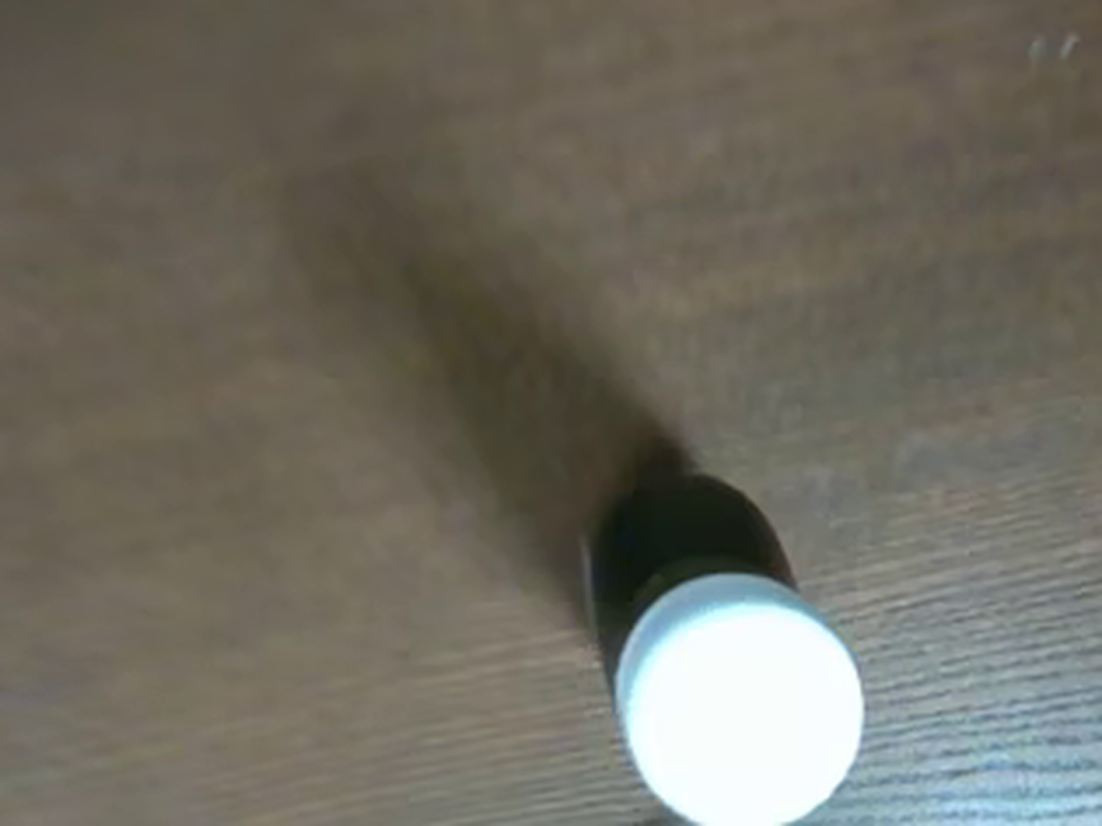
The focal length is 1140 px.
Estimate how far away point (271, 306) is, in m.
0.238
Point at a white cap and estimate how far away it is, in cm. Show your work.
Pixel: (739, 677)
Edges: (644, 611), (827, 794)
Size in the image = √((827 - 644)² + (794 - 611)²) = 259 px
Real size ≈ 3.2 cm
Depth = focal length × real size / size in the image = 1140 × 3.2 / 259 = 14.1 cm
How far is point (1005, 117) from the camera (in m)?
0.242
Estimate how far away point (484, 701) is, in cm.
25.1
